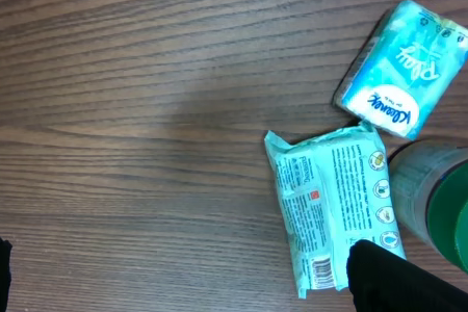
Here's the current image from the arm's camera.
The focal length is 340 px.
the tissue pack near 404,66 grasp width - 2.2 in
point-to-point distance the teal wipes pack near 327,206–the tissue pack near 404,66 - 4.0 in
